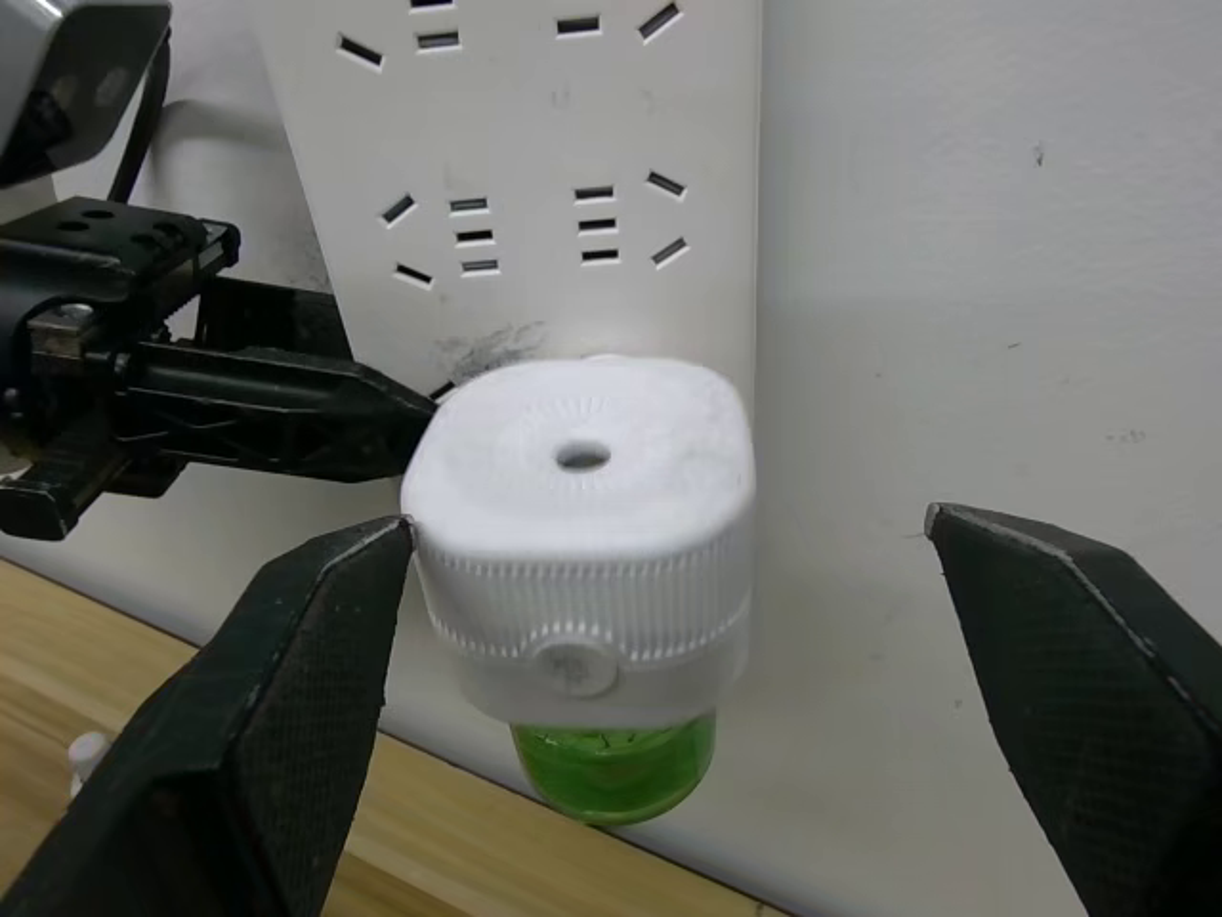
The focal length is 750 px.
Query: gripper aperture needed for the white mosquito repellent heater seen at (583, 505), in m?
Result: 0.049 meters
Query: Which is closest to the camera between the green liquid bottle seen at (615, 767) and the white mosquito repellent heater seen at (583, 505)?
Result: the white mosquito repellent heater
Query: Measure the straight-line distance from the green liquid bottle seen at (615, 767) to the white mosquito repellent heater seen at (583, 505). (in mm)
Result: 61 millimeters
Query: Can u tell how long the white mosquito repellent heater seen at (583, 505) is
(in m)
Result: 0.091 meters
